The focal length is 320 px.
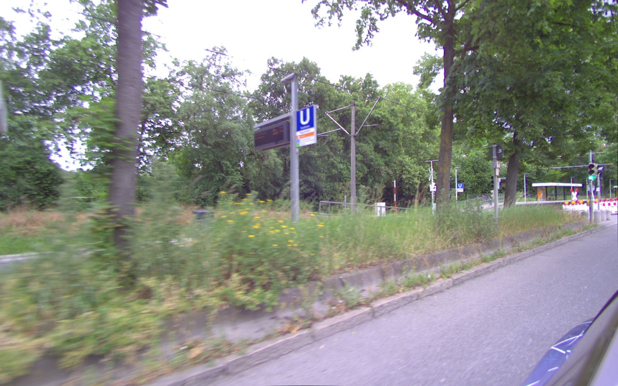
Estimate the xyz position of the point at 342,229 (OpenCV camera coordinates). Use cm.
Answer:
(59, 61, 499)

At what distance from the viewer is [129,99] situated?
360 centimetres

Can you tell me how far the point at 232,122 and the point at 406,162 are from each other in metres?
30.1

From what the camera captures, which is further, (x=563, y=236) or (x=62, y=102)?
(x=62, y=102)

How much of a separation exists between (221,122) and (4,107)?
14688 mm

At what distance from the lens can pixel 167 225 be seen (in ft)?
10.9

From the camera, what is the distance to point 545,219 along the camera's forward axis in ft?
34.7

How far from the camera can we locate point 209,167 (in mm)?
20553

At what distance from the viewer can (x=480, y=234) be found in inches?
297

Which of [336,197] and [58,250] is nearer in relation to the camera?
[58,250]

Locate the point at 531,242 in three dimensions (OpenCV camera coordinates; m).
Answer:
(6.14, 1.37, 8.65)

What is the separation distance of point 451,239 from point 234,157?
16597 millimetres

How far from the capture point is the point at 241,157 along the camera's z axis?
21.8m

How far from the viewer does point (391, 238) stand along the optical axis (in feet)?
21.4

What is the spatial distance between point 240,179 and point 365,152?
12509 mm

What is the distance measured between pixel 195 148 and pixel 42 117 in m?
8.34

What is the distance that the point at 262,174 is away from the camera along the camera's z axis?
23408 millimetres

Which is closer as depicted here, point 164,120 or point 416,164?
point 164,120

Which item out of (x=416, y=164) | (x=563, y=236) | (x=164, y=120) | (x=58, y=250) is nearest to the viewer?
(x=58, y=250)

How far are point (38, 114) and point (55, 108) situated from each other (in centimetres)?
87

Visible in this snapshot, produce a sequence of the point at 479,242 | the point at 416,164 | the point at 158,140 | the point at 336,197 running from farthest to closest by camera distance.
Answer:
the point at 416,164 > the point at 336,197 > the point at 158,140 > the point at 479,242

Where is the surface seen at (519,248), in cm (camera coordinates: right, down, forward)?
(513, 135, 763)

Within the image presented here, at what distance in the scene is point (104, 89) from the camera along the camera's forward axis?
3.52 metres
